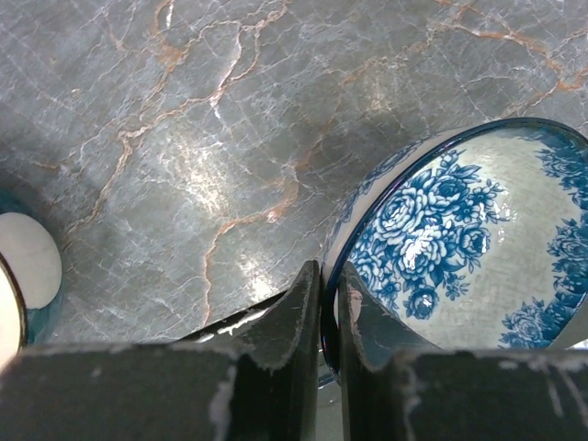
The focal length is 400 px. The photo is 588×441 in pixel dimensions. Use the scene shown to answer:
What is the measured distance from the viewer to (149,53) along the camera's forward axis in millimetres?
195

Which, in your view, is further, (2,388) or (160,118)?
(160,118)

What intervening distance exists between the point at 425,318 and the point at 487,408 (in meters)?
0.16

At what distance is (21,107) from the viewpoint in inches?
7.92

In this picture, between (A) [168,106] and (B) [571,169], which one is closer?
(B) [571,169]

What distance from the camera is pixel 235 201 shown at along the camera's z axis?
8.47 inches

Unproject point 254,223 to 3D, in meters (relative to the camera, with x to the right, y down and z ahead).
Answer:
(-0.020, 0.002, 0.219)

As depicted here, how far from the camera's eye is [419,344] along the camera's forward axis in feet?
0.24

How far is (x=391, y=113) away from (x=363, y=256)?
85mm

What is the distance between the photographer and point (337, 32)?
19.4cm

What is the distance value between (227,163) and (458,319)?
138 mm

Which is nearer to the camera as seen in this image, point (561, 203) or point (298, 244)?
point (561, 203)

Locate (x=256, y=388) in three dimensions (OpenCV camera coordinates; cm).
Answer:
(-0.3, 1.5, 3.6)

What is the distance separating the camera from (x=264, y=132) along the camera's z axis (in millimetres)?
206

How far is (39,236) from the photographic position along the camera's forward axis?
0.18m

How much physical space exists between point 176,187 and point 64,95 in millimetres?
66

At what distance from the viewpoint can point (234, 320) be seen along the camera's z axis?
0.23 metres
